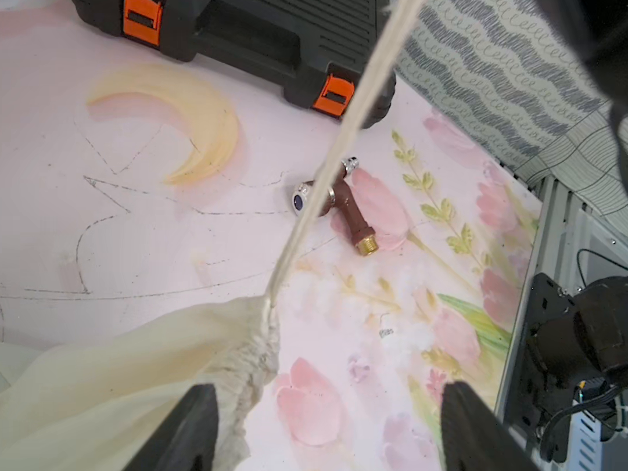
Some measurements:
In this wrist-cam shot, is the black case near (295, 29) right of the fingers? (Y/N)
N
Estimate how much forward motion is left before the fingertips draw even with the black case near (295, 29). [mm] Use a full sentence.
Along the gripper's pointing direction, the black case near (295, 29) lies ahead of the fingertips by 432 mm.
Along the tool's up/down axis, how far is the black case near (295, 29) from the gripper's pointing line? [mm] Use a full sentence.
The end-effector-frame vertical offset from the gripper line to the black case near (295, 29) comes out to 31 mm up.
